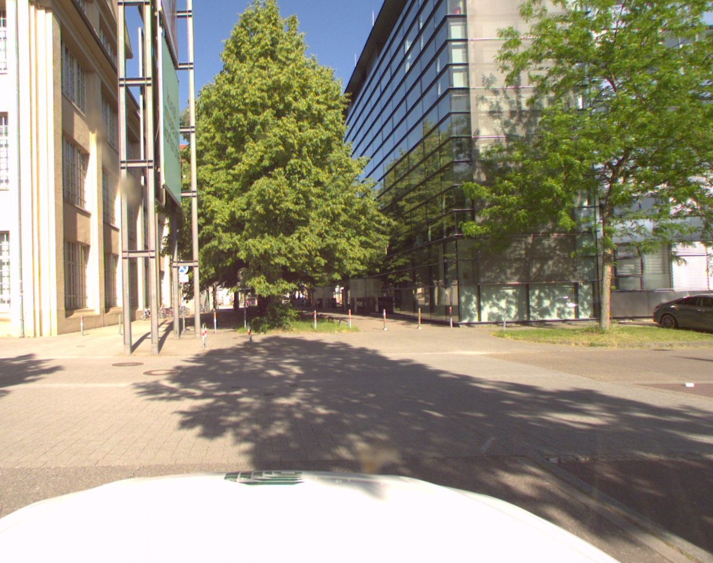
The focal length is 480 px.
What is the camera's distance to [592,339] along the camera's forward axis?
17420 millimetres

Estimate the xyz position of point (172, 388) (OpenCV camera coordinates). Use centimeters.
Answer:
(-328, 187, 793)

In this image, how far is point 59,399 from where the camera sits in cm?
676

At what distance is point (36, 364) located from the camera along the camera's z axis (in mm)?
10526

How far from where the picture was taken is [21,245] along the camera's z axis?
18079 millimetres

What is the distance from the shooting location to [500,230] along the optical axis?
19419 millimetres

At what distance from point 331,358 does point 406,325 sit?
1103cm

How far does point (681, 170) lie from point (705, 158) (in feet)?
4.45

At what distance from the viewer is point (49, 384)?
8365 mm

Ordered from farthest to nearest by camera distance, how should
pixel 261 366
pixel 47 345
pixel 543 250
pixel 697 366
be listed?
pixel 543 250 → pixel 47 345 → pixel 697 366 → pixel 261 366

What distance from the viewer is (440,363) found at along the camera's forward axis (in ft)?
39.9

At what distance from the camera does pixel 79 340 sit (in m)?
17.1

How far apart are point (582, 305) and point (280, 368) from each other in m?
17.3

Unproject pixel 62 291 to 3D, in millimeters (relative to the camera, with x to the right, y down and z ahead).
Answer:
(-13561, 434, 19730)

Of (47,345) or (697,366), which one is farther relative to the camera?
(47,345)

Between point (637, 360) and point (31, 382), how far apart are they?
13754 mm

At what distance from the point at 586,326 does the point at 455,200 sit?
31.4ft

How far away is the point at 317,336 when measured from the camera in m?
19.0

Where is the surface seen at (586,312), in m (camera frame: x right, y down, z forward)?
(9.74, 1.37, 23.73)

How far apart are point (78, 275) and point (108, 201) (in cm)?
772

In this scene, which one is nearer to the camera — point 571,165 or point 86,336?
point 571,165

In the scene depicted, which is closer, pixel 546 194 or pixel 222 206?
pixel 222 206

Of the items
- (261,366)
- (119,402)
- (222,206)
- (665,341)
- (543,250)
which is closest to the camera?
(119,402)
